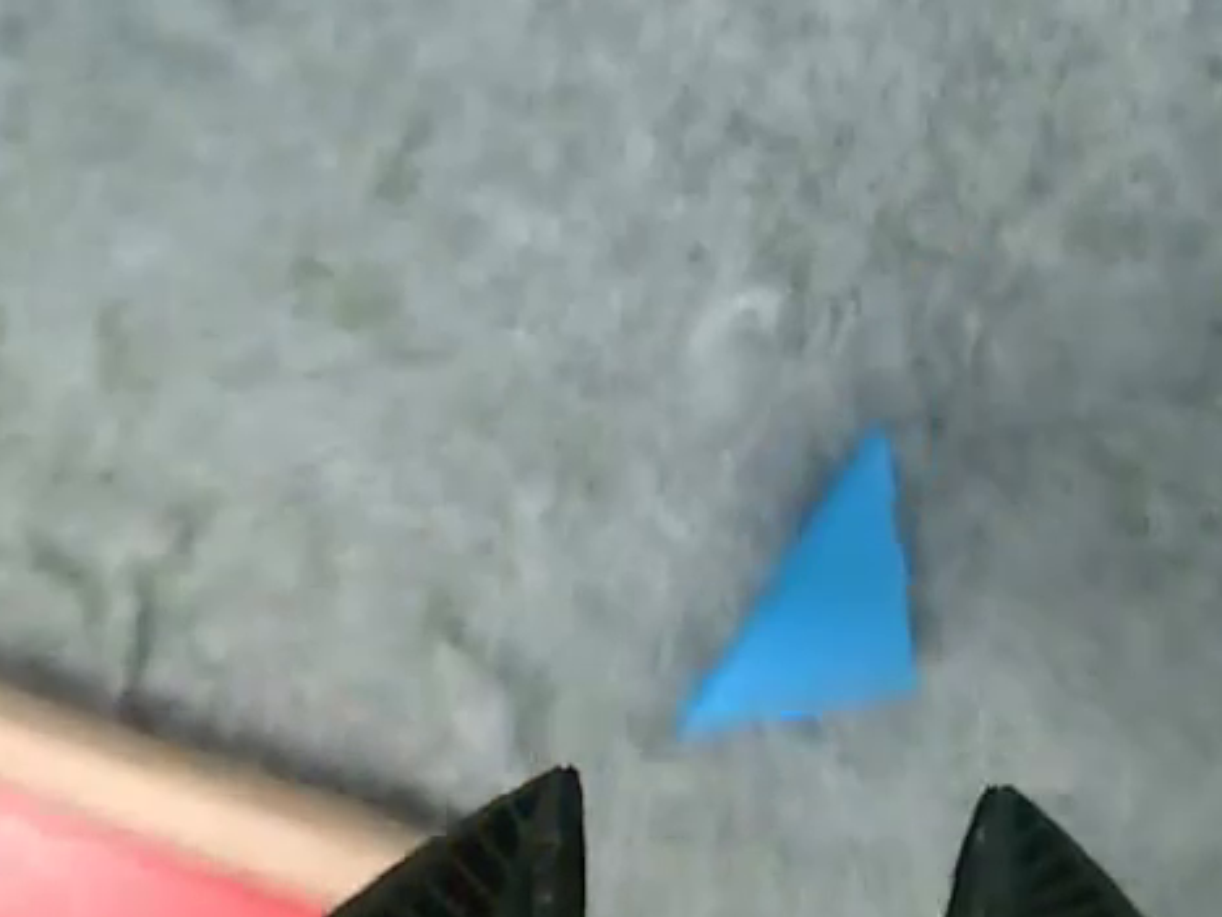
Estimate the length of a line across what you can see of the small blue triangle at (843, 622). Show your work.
Physical size ~ 2.4 cm
Endpoints: (768, 574), (915, 669)
Apparent size = sqrt((915 - 768)**2 + (669 - 574)**2) = 175 px
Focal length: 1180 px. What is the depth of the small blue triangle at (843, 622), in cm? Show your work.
Depth = focal length * physical size / apparent size = 1180 * 2.4 / 175 = 16.2 cm
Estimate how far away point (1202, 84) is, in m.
0.151
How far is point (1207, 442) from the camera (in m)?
0.163
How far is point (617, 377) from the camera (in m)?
0.159
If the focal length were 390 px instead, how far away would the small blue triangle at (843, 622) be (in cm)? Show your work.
Depth = focal length * physical size / apparent size = 390 * 2.4 / 175 = 5.3 cm
